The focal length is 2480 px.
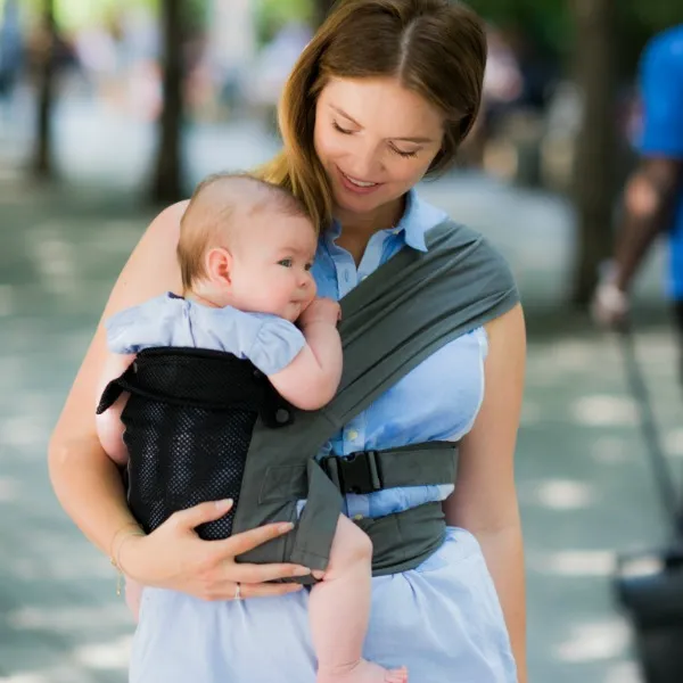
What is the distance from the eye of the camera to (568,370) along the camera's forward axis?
50.3 ft

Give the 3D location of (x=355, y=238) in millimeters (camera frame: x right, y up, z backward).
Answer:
(23, 167, -4020)

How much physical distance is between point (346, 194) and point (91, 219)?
75.3 ft

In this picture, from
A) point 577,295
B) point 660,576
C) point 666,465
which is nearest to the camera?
point 660,576

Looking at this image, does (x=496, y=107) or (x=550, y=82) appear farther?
(x=550, y=82)

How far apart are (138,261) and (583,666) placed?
4767mm

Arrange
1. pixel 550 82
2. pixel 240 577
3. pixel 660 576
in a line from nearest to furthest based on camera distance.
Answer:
pixel 240 577
pixel 660 576
pixel 550 82

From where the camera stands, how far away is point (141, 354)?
361 centimetres

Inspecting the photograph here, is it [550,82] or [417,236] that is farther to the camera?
[550,82]

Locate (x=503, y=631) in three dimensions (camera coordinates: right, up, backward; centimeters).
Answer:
(26, -46, -395)

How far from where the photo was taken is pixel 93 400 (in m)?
3.90

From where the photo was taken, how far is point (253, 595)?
11.8ft

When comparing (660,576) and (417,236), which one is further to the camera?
(660,576)

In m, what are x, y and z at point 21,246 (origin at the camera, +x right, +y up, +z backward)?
(-2.98, 0.88, -23.06)

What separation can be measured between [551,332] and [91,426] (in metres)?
13.2

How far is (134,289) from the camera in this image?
3.84 metres

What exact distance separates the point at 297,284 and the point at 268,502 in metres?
0.32

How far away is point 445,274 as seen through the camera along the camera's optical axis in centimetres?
397

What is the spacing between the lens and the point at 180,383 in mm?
3542

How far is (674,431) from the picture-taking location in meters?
13.0

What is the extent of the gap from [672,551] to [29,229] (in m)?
18.0

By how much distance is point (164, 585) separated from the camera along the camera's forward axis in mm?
3586

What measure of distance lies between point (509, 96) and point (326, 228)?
4021 cm
